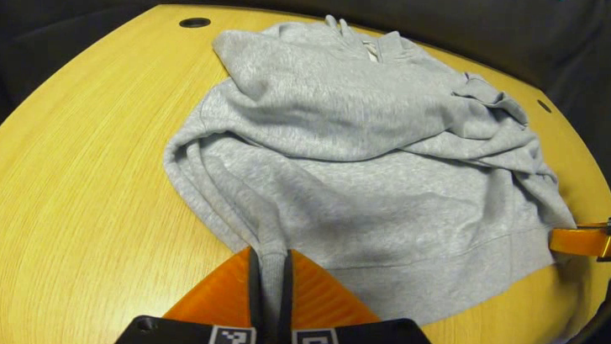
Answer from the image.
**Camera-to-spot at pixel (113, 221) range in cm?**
14.8 centimetres

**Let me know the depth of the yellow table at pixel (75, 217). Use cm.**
13.9 centimetres

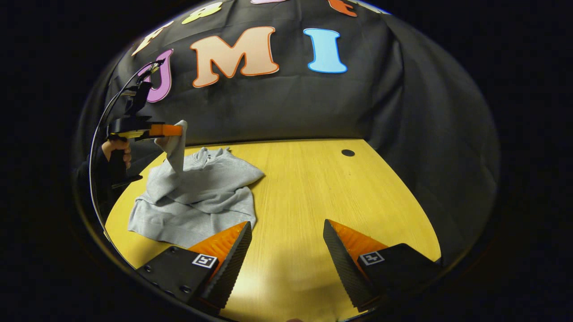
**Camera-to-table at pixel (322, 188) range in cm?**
39.4 centimetres

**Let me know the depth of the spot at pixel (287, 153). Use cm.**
57.2 centimetres

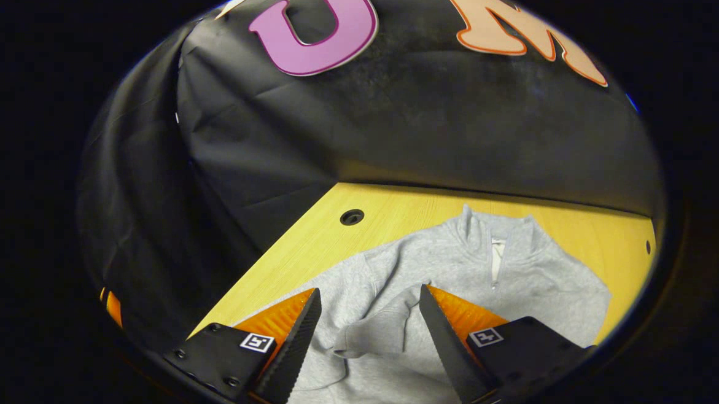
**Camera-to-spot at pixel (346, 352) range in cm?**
16.2 centimetres

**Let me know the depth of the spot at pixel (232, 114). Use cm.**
40.0 centimetres

